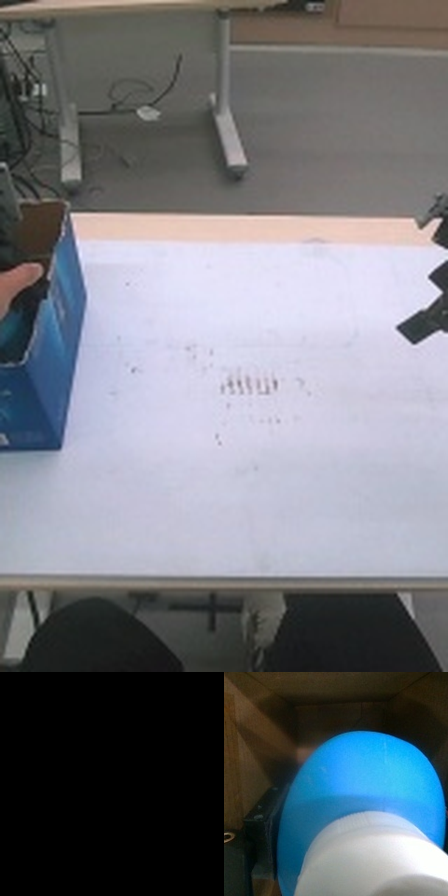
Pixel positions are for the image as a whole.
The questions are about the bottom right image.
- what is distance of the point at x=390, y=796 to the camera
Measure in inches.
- About 2.5 inches.
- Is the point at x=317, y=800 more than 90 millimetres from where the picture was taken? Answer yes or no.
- No
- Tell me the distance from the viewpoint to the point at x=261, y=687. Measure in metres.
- That's 0.106 metres.
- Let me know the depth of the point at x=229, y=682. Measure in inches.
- I'd estimate 3.0 inches.
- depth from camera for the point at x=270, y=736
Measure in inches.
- 4.9 inches or so.
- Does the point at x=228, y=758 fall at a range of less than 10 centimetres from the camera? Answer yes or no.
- Yes
